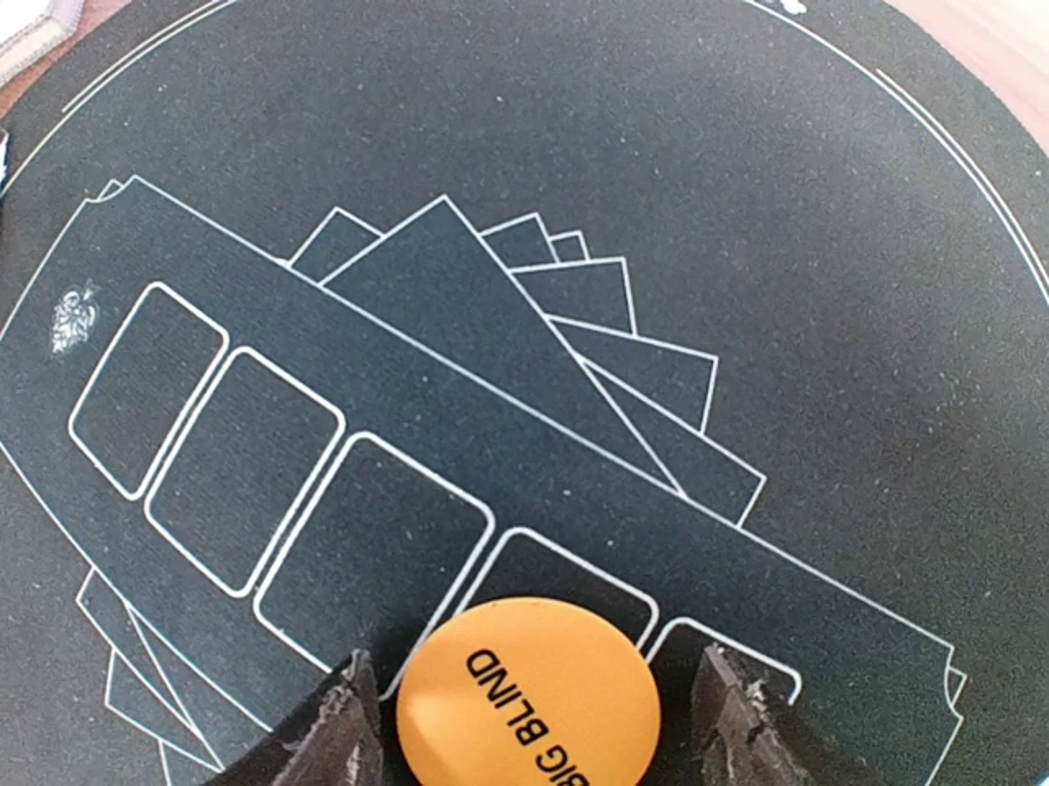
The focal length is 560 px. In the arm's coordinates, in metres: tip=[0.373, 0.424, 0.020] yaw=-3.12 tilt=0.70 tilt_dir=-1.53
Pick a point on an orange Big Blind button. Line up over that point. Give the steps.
Orange Big Blind button: pixel (526, 691)
Going straight down, the gripper lands at: (541, 686)
Offset right in the image ≈ -0.002 m
Offset up in the image ≈ 0.001 m
Image right, in the arm's axes = (cos(yaw), sin(yaw)) = (cos(-3.12), sin(-3.12)) = (-1.000, -0.022)
Image up, in the arm's axes = (-sin(yaw), cos(yaw)) = (0.022, -1.000)
Move = offset right * image right + offset up * image up = -0.002 * (-1.000, -0.022) + 0.001 * (0.022, -1.000) = (0.002, -0.001) m
New position = tip + move = (0.373, 0.424) + (0.002, -0.001) = (0.375, 0.423) m
Distance to move = sqrt(0.002^2 + (-0.001)^2) = 0.002 m
Already lined up (within 0.02 m)? 0.002 < 0.02, so yes
